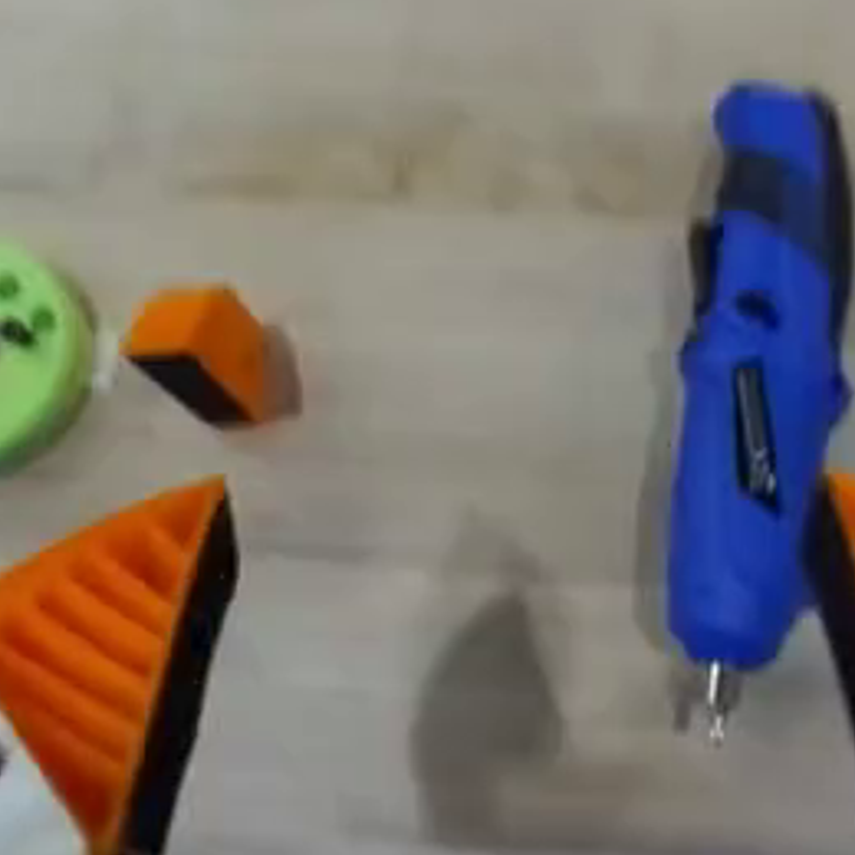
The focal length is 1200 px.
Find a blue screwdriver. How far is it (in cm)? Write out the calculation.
Pixel: (761, 363)
Opposite edges: (744, 671), (787, 90)
Size in pixels = sqrt((787 - 744)^2 + (671 - 90)^2) = 583 px
Physical size: about 19.8 cm
Distance from the camera = focal length * physical size / size in pixels = 1200 * 19.8 / 583 = 40.8 cm
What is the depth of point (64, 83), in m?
0.47
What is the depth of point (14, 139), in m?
0.47
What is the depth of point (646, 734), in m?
0.39
